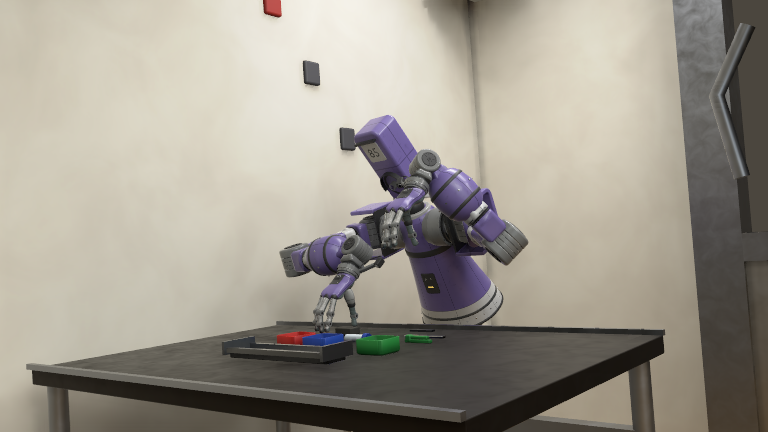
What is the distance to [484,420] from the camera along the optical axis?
1018 millimetres

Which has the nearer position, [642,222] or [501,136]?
[642,222]

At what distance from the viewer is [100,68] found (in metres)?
2.10

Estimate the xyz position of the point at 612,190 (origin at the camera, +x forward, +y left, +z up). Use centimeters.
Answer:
(323.6, -101.5, 11.3)

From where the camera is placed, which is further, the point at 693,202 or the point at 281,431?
the point at 693,202

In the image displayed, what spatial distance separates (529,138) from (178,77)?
5.890 ft

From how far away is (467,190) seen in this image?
1832 millimetres

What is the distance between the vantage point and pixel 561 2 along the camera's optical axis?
3.38 metres

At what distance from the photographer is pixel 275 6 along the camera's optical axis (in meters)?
2.63

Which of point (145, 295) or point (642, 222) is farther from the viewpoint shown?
point (642, 222)

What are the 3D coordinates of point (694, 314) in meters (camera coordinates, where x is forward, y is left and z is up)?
(3.024, -1.288, -0.409)

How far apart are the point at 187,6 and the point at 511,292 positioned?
203.8cm

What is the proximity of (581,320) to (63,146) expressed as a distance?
91.69 inches

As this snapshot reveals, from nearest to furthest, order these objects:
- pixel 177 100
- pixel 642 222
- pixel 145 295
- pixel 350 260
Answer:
pixel 350 260
pixel 145 295
pixel 177 100
pixel 642 222

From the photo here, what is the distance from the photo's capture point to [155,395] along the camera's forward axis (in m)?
1.44

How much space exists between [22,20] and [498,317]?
2.49m

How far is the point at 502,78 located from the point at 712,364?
163.9 cm

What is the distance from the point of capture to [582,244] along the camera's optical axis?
10.920 ft

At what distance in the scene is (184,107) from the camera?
2.31m

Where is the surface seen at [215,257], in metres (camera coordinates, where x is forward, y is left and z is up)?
(2.361, 0.546, -0.134)

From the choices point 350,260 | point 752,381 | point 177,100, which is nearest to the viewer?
point 350,260

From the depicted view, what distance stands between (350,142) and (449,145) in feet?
2.39

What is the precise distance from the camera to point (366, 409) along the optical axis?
3.534ft
